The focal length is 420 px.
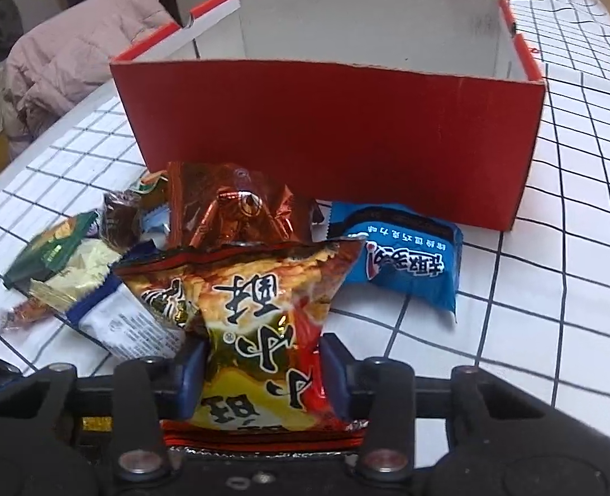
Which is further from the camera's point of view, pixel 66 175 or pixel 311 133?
pixel 66 175

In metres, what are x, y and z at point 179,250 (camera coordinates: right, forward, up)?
(-0.047, 0.150, -0.001)

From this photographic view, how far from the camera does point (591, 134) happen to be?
0.331 meters

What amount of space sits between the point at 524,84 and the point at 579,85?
0.333m

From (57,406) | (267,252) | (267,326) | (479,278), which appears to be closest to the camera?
(57,406)

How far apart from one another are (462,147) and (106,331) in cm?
21.7

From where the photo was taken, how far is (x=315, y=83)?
216 millimetres

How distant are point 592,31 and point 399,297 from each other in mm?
708

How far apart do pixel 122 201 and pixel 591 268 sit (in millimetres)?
308

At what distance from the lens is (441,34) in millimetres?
358

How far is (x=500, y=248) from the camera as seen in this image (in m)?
0.249

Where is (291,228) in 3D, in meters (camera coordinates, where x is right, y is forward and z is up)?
(-0.007, 0.210, 0.010)

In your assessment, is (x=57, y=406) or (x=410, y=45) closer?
(x=57, y=406)

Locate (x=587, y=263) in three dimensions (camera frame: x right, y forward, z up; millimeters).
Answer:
(191, 233, -11)

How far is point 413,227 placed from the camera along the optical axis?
22.5cm

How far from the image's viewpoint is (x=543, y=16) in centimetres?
59.6

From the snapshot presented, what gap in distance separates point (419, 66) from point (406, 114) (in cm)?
22.0

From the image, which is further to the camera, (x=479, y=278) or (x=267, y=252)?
(x=479, y=278)

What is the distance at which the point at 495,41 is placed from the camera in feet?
1.114

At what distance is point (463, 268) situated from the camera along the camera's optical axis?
242mm

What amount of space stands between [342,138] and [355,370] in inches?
6.63

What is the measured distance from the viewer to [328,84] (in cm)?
21.4

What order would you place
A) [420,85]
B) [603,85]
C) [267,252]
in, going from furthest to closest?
1. [603,85]
2. [420,85]
3. [267,252]
